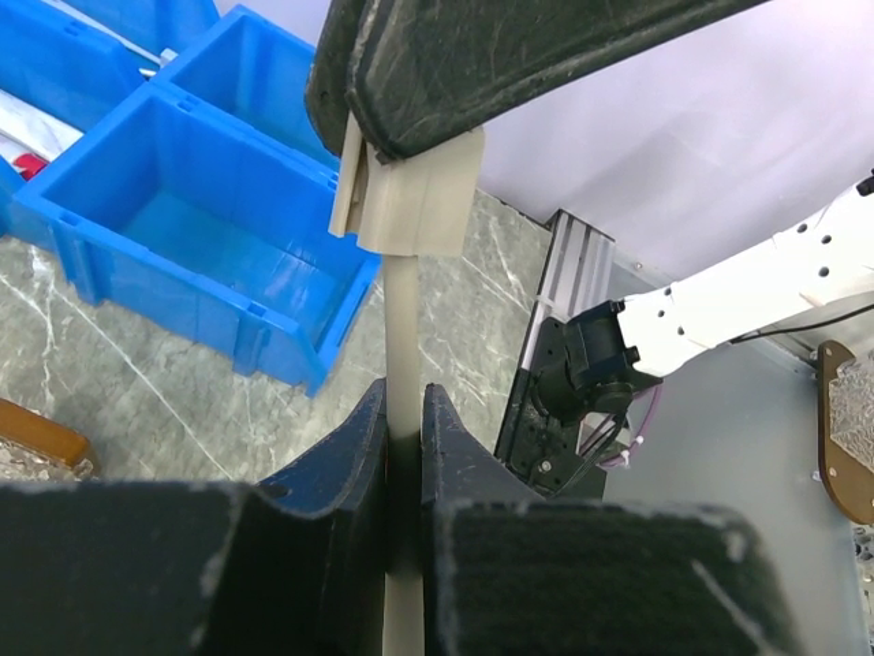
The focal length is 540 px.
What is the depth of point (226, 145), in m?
0.452
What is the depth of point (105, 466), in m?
0.394
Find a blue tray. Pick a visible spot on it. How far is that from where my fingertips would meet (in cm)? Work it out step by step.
Where the fingertips would meet: pixel (414, 395), depth: about 14.9 cm
Blue tray: pixel (174, 217), depth: about 50.9 cm
Ahead = object depth - fingertip depth = 50.9 - 14.9 = 36.0 cm
Right of the fingertips: about -24.4 cm
Down from the fingertips: about -12.6 cm
Straight-line distance = sqrt(ahead^2 + right^2 + down^2) = sqrt(36.0^2 + (-24.4)^2 + (-12.6)^2) = 45.3 cm
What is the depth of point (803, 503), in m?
0.671
